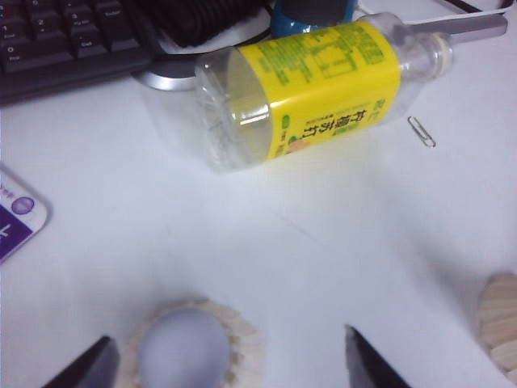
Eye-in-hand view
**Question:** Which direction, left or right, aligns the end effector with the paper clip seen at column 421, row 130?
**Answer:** right

